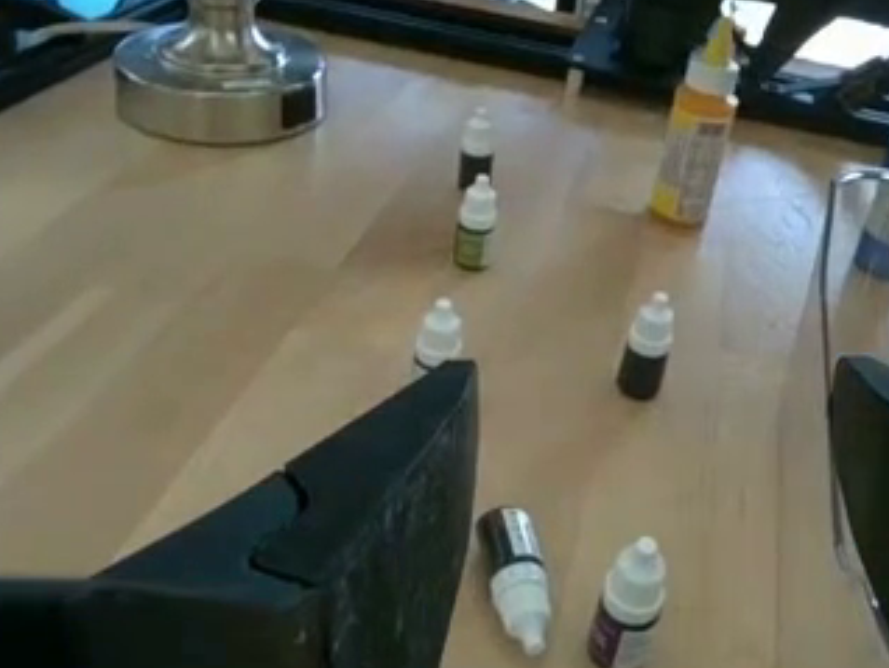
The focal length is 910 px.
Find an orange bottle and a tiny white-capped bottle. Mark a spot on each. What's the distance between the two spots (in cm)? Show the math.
Orange bottle: pixel (703, 107), depth ≈ 49.9 cm
Tiny white-capped bottle: pixel (473, 230), depth ≈ 44.6 cm
Gap across the image ≈ 14.0 cm
Depth gap = 49.9 - 44.6 = 5.3 cm
Straight-line distance = √(gap across the image² + depth gap²) = √(14.0² + 5.3²) = 15.0 cm
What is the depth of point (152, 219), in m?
0.454
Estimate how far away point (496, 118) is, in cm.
62.8
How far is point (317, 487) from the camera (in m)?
0.072
